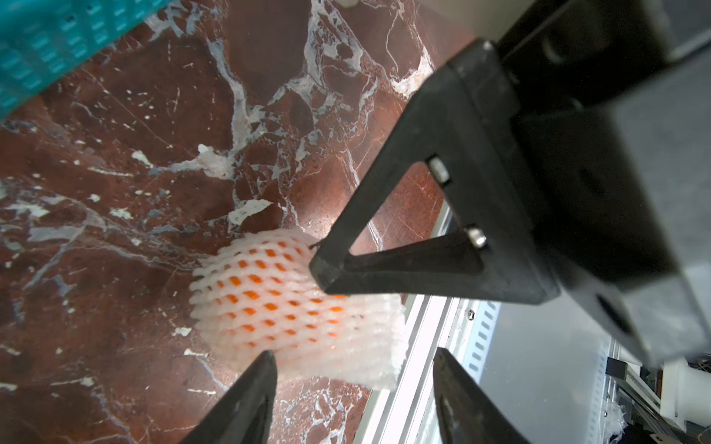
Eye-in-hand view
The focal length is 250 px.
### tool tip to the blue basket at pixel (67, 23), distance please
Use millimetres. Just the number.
155

